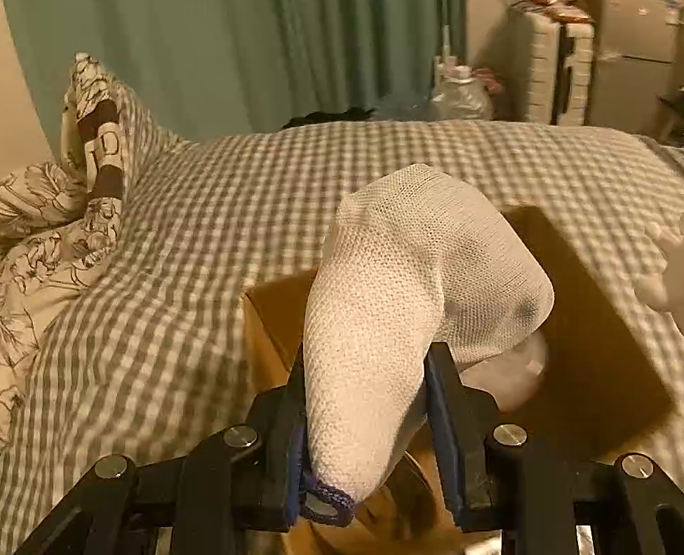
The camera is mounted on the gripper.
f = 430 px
[request] Give me the depth of the surface at (x=20, y=319). Give it in centimetres. A rough figure will do.
[reply] 35 cm
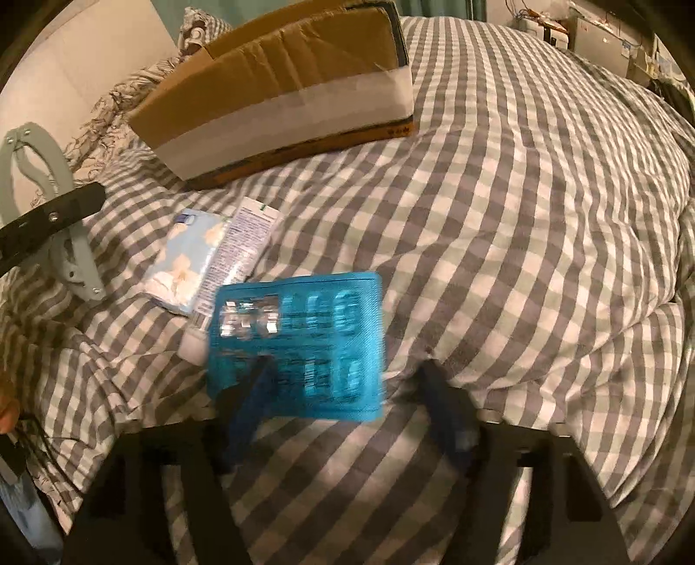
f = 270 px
[request] Give me the depth of the surface at (x=137, y=390). Give it in centimetres. A rough figure will do.
[reply] 13 cm
